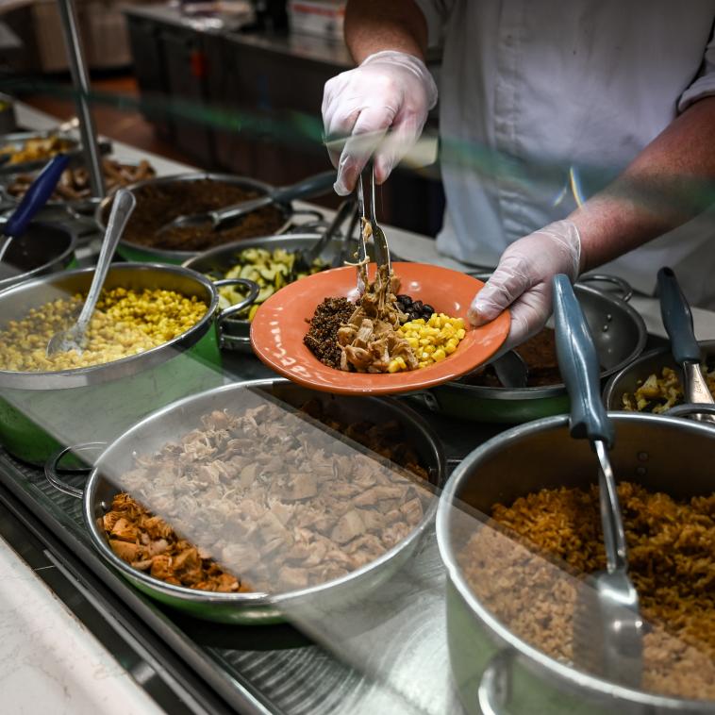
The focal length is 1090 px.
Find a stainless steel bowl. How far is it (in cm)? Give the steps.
Position in the image: (191, 419)
Edges: (84, 512), (440, 484)
Span in the image = √((440 - 84)² + (512 - 484)²) = 357 px
Physical span ≈ 34.3 cm
Distance from the camera = focal length × physical span / span in the image = 1090 × 34.3 / 357 = 104.7 cm
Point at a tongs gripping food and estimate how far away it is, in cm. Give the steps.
Position in the image: (373, 232)
Edges: (361, 293), (371, 162)
Span in the image = √((371 - 361)² + (293 - 162)²) = 131 px
Physical span ≈ 13.6 cm
Distance from the camera = focal length × physical span / span in the image = 1090 × 13.6 / 131 = 113.2 cm
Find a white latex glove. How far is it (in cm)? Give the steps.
Position in the image: (375, 114)
Edges: (336, 191), (411, 56)
Span in the image = √((411 - 336)² + (191 - 56)²) = 154 px
Physical span ≈ 16.8 cm
Distance from the camera = focal length × physical span / span in the image = 1090 × 16.8 / 154 = 118.9 cm
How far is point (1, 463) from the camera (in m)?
1.18
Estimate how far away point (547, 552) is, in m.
0.91
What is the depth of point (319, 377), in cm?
101.2
